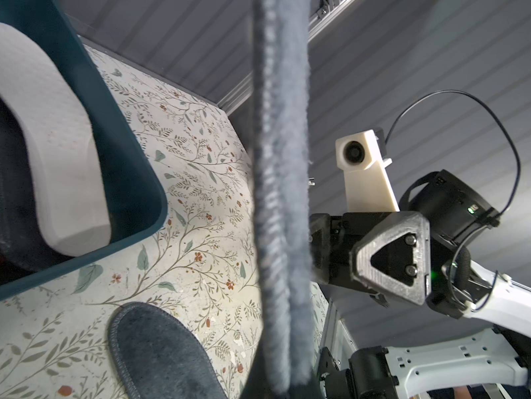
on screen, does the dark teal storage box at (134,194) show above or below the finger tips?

The dark teal storage box at (134,194) appears above the finger tips in the image.

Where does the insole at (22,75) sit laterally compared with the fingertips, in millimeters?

From here, 247 millimeters to the left.

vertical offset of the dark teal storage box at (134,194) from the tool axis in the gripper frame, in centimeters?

Move the gripper 2.5 centimeters down.

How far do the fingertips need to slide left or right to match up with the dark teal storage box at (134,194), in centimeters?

Maybe 16.9 centimeters to the left.

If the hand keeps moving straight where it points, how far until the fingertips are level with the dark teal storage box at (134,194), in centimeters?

17.3 centimeters or so.

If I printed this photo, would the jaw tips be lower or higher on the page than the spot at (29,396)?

In the photo, the jaw tips appear higher than the spot at (29,396).

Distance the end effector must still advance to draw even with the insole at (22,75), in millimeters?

179 millimeters in the pointing direction.

